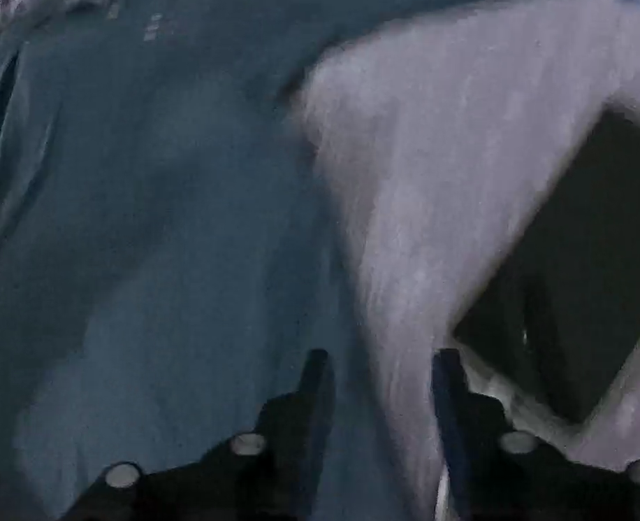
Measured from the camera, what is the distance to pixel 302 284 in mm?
234

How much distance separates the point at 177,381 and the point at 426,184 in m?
0.184

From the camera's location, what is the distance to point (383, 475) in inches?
7.16

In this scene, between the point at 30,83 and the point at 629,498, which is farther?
the point at 30,83

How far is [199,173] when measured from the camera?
0.967 feet

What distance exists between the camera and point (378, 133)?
0.260m

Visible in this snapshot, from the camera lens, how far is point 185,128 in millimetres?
323

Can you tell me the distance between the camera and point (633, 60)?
216mm

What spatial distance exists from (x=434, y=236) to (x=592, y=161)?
102 mm

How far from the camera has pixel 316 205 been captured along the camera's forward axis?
25.0 cm

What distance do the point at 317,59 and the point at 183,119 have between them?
11.8 centimetres

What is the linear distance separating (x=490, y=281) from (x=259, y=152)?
17.1 centimetres

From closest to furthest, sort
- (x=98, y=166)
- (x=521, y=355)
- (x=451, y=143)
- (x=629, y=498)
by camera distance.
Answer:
(x=629, y=498) → (x=521, y=355) → (x=451, y=143) → (x=98, y=166)

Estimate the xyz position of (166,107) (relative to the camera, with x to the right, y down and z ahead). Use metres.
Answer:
(-0.138, -0.131, 0.347)

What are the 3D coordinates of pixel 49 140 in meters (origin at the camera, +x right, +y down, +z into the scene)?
(-0.288, -0.120, 0.376)

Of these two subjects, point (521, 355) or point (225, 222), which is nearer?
point (521, 355)

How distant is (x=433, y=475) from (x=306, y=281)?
0.391 feet

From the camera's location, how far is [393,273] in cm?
21.8

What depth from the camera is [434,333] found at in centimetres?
19.9

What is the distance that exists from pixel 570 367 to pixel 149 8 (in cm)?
58.1

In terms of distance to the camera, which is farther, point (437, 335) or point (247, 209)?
point (247, 209)

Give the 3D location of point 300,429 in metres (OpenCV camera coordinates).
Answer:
(-0.005, 0.036, 0.089)

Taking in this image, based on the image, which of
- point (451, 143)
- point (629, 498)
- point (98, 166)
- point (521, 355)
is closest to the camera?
point (629, 498)
